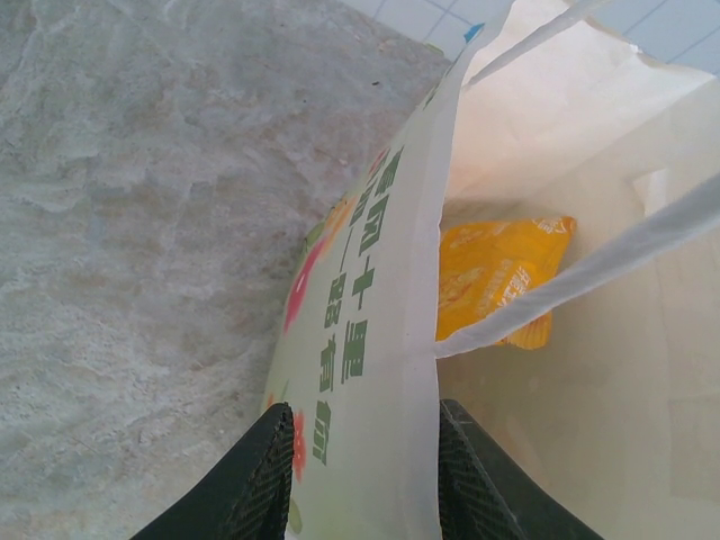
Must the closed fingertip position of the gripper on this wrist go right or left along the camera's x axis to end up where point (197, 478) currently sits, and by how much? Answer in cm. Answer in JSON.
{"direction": "left", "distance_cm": 11.0}

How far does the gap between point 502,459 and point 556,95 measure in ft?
0.570

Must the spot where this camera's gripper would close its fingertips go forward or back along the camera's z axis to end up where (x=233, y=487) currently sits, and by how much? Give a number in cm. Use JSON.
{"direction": "back", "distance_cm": 3.5}

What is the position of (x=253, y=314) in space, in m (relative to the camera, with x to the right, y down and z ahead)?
(-0.082, 0.033, 0.344)

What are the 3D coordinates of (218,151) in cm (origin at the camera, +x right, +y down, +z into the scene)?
(-11.9, -10.3, 37.4)

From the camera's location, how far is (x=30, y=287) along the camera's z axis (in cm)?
28.6

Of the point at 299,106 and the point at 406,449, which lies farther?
the point at 299,106

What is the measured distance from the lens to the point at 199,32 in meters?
0.403

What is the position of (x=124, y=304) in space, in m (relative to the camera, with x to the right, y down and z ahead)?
(-0.164, 0.023, 0.307)

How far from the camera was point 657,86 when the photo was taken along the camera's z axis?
7.45 inches

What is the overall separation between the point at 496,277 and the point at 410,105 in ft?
1.138

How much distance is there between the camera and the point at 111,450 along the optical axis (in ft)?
0.912

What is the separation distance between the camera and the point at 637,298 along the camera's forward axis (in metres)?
0.202

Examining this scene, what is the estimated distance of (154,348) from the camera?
1.007ft

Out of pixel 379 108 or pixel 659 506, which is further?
pixel 379 108

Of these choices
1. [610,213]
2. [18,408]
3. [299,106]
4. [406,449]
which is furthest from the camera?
[299,106]

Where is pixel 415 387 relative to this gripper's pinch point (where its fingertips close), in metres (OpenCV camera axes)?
(0.010, -0.010, -0.007)

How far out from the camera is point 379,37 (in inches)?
19.93

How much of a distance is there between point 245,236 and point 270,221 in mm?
27

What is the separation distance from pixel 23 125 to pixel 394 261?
1.105 ft

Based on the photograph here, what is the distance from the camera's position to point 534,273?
20.9 centimetres

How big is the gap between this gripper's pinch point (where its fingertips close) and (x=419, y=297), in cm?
3.0

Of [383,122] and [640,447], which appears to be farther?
[383,122]

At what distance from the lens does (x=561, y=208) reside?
256 mm

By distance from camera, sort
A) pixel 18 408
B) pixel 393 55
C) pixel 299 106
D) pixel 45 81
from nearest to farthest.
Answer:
pixel 18 408
pixel 45 81
pixel 299 106
pixel 393 55

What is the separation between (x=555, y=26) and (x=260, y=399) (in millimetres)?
288

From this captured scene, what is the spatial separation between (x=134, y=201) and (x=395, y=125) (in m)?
0.273
